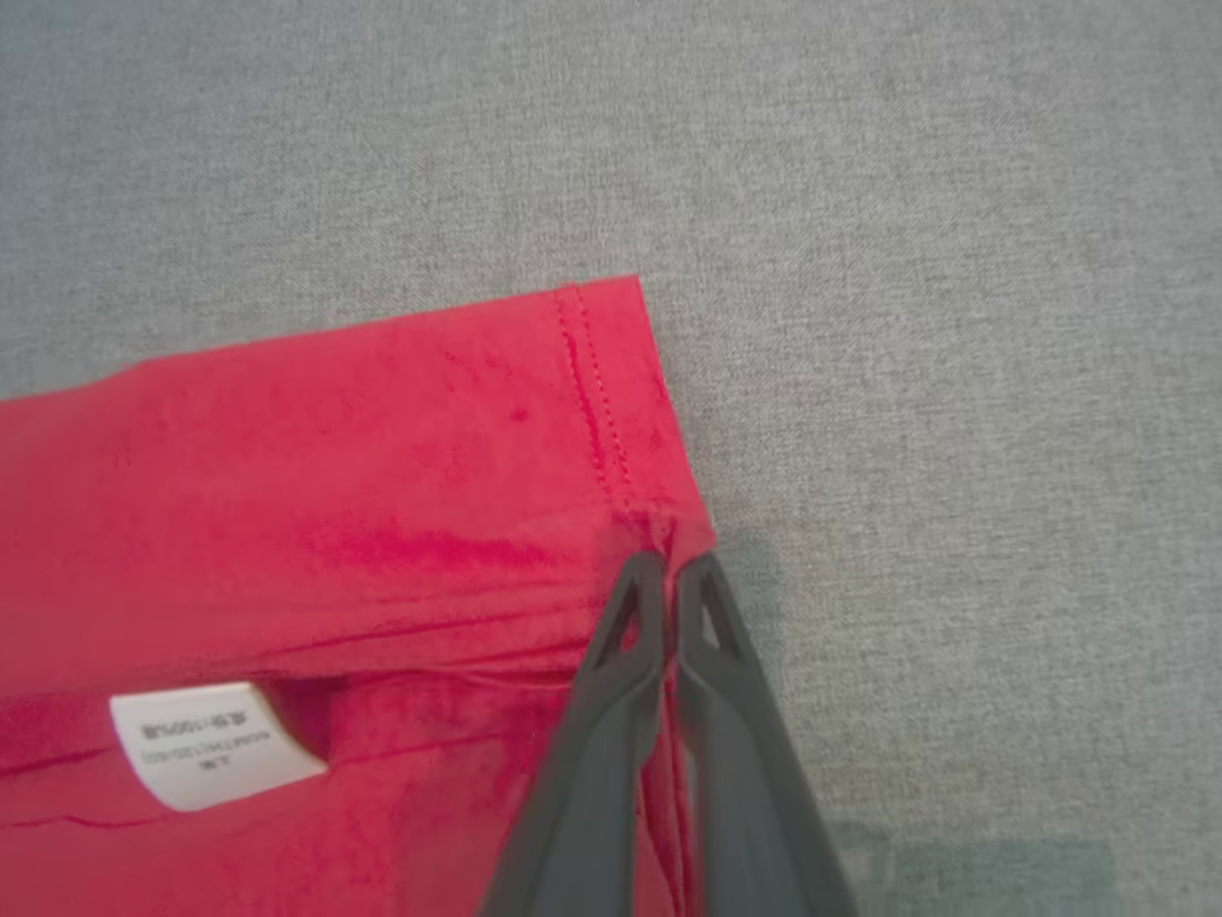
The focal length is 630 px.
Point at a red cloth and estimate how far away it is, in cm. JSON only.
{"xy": [410, 428], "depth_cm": 12.5}
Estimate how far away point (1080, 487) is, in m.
0.127
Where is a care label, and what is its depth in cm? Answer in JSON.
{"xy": [213, 749], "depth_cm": 10.1}
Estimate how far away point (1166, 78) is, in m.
0.144
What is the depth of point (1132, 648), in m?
0.122
